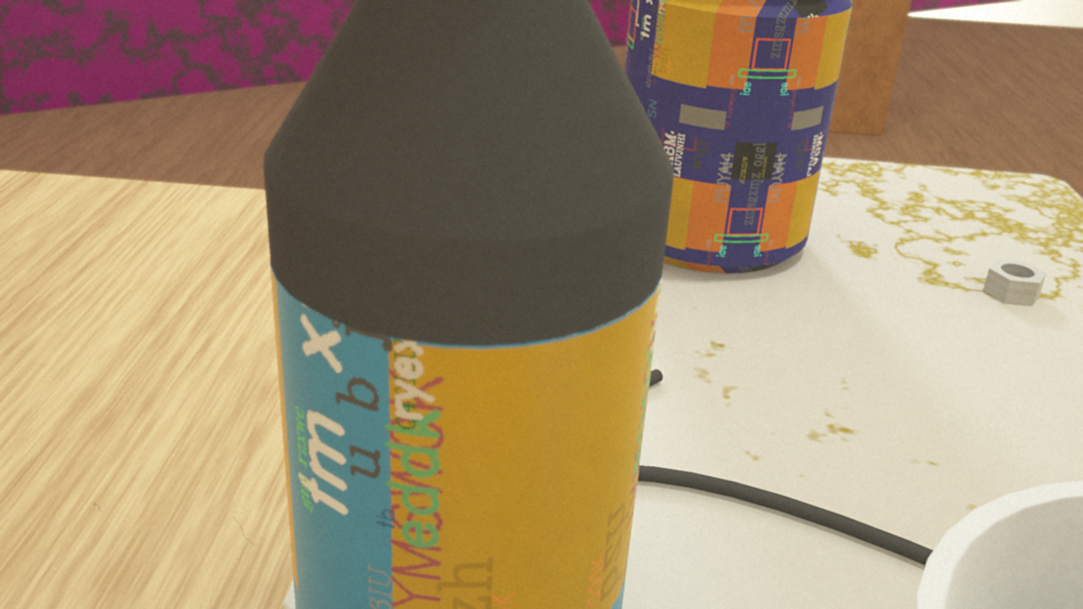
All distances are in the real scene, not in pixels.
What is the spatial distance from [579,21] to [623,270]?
38mm

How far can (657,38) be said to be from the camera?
1.271 feet

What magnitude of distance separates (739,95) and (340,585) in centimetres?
25.5

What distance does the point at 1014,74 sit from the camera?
3795 millimetres

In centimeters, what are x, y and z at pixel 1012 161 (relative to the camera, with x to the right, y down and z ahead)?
(132.1, -40.2, 295.1)

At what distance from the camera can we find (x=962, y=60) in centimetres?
394.1

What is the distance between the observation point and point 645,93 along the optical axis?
0.400 m

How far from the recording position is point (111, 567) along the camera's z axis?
0.849 ft

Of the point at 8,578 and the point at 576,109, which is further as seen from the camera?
the point at 8,578

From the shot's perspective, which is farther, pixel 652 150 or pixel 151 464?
pixel 151 464

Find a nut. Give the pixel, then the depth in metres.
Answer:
(1014, 282), 0.407 metres

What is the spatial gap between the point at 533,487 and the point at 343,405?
3.4 cm

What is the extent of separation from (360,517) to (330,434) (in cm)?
1.6

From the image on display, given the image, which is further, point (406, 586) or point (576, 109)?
point (406, 586)

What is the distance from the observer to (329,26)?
321.8 centimetres

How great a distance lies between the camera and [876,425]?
13.02 inches

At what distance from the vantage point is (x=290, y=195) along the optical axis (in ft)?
0.520

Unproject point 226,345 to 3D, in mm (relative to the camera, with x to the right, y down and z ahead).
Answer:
(-106, 14, 354)
